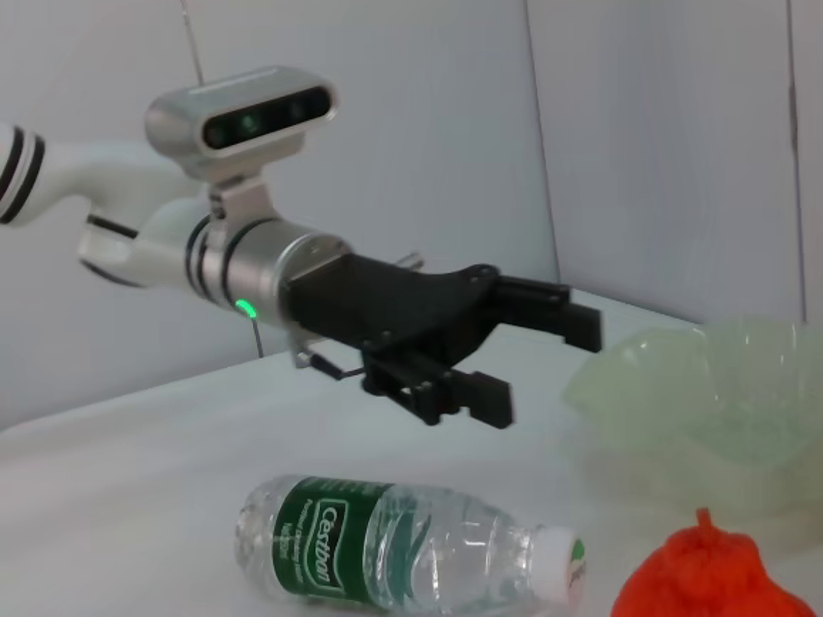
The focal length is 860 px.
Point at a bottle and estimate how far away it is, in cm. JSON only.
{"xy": [402, 549], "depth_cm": 40.4}
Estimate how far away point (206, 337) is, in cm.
89.4
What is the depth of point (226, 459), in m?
0.651
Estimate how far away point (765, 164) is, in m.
0.679
